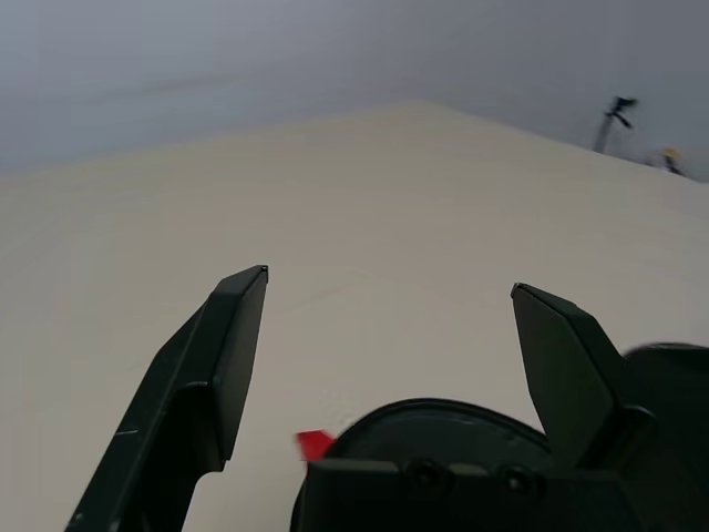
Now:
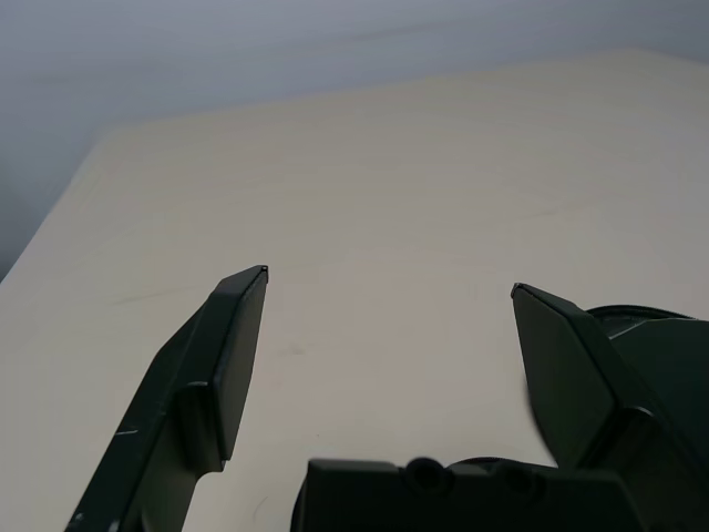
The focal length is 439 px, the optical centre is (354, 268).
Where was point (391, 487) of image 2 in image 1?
on the gripper
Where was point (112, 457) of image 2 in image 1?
on the gripper
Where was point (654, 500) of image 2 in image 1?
on the gripper
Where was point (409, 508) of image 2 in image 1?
on the gripper
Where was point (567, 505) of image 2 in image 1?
on the gripper
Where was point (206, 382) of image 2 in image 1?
on the gripper
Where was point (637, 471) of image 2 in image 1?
on the gripper
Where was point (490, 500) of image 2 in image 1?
on the gripper
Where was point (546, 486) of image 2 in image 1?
on the gripper
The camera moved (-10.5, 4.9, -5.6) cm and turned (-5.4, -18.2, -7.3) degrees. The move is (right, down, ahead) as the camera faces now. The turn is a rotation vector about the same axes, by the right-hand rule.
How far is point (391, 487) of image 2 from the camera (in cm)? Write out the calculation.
In image 1: it moves with the camera, so can't triangulate
Depth by eye ≈ 5.8 cm
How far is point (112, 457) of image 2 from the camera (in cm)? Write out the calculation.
In image 1: it moves with the camera, so can't triangulate
Depth by eye ≈ 6.3 cm
